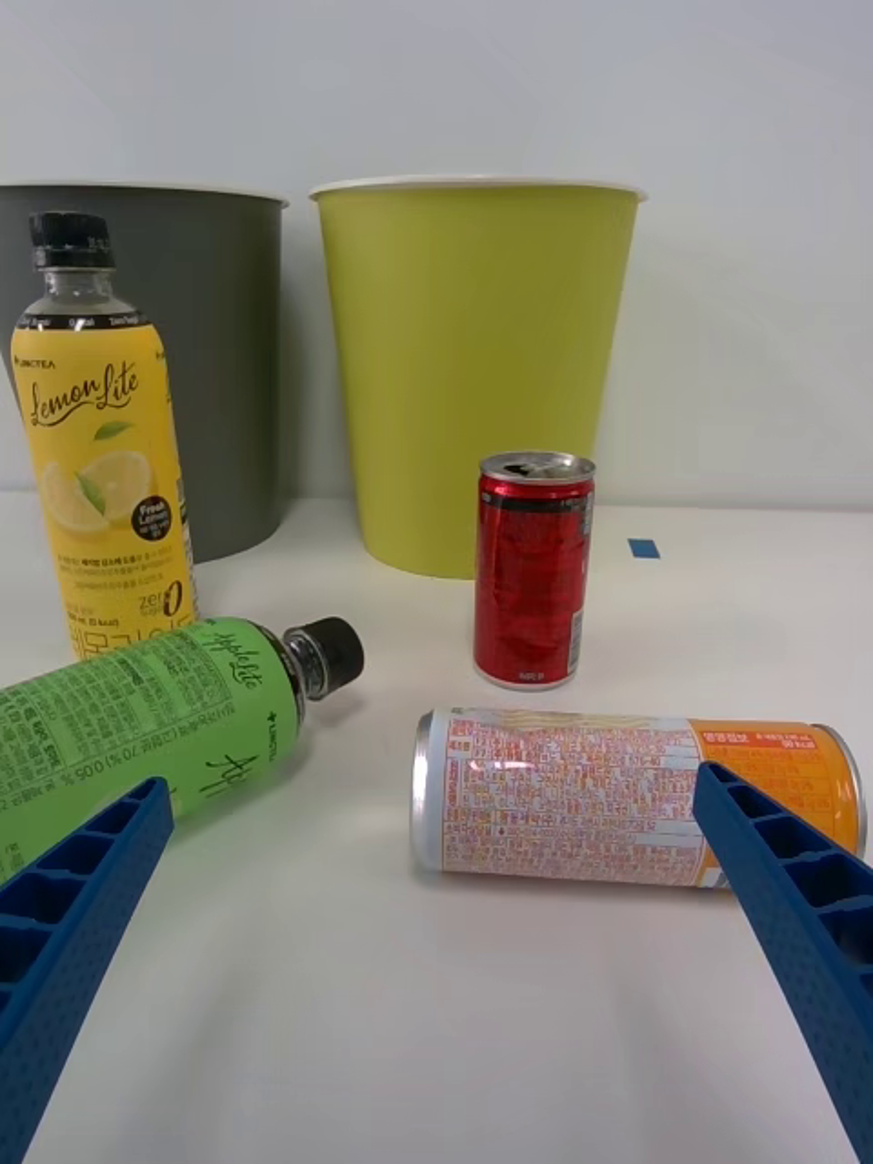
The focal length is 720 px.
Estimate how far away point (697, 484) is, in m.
0.605
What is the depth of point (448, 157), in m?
0.510
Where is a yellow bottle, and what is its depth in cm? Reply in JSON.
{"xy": [91, 386], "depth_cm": 29.2}
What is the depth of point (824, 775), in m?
0.209
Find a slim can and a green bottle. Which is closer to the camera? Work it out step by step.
Slim can: at (473, 790), depth ≈ 21.3 cm
Green bottle: at (210, 710), depth ≈ 23.9 cm
Comparison: 21.3 < 23.9
Answer: slim can
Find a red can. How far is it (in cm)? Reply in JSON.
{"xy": [535, 528], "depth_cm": 30.6}
